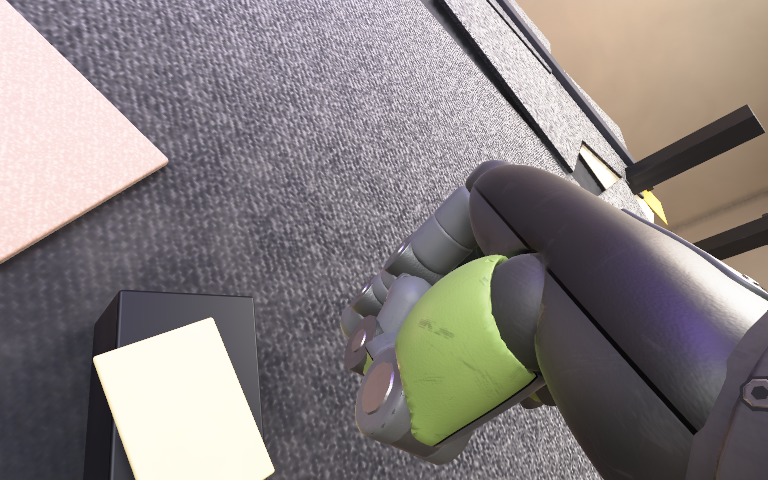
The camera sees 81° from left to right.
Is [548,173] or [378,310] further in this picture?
[378,310]

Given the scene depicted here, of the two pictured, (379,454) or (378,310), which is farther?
(379,454)

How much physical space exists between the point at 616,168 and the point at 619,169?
0.069 feet

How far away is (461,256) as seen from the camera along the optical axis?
0.482ft

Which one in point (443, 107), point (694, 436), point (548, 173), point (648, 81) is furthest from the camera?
point (648, 81)

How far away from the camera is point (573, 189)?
4.06 inches

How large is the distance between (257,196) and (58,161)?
141 mm

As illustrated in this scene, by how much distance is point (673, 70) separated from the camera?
5.917 feet

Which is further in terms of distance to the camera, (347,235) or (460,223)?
(347,235)

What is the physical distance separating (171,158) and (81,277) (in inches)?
4.54

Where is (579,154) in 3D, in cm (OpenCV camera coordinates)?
(45.8, -20.0, 105.3)

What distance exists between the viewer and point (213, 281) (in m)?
0.33

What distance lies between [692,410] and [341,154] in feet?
1.48

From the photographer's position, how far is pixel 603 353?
0.07 m

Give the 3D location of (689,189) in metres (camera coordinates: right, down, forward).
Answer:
(1.425, -0.236, 2.096)

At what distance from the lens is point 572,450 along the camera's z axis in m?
0.53

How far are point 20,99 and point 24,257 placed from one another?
0.11 metres

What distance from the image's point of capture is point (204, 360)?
239 mm

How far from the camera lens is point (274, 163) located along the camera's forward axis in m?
0.41

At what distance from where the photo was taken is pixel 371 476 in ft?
1.13

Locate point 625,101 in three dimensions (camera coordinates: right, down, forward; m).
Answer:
(1.039, -0.596, 1.934)

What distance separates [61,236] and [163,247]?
59 mm

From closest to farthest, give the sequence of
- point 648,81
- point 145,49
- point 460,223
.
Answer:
point 460,223, point 145,49, point 648,81
